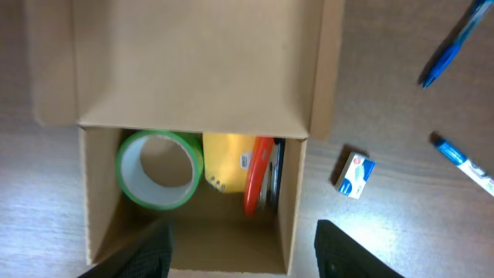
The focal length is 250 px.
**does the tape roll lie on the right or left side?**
left

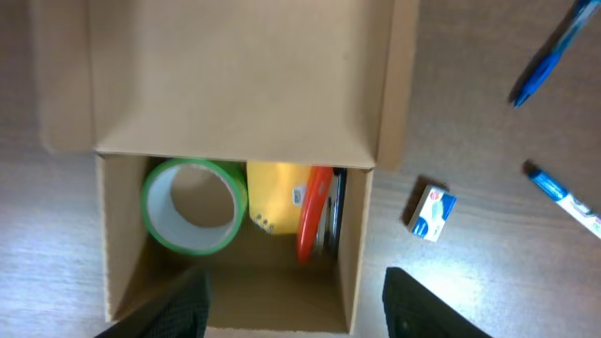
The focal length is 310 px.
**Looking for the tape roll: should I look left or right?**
left

